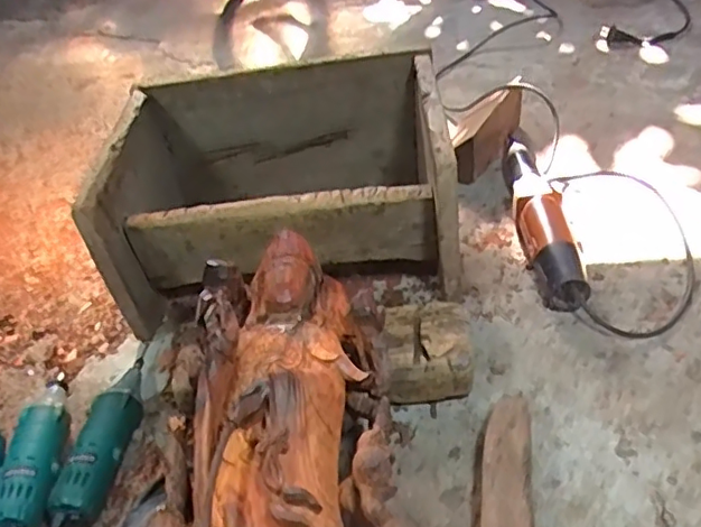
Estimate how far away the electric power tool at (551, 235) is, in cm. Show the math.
Opposite edges: (515, 138), (568, 312)
True size parallel to the image plane ~ 25.8 cm
Size in the image = sqrt((568 - 515)**2 + (312 - 138)**2) = 182 px
Focal length ~ 640 px
Depth = focal length * true size / size in the image = 640 * 25.8 / 182 = 90.7 cm
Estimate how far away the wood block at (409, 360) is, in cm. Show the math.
Opposite edges: (428, 302), (427, 402)
True size parallel to the image plane ~ 11.4 cm
Size in the image = sqrt((428 - 427)**2 + (402 - 302)**2) = 100 px
Depth = focal length * true size / size in the image = 640 * 11.4 / 100 = 73.0 cm
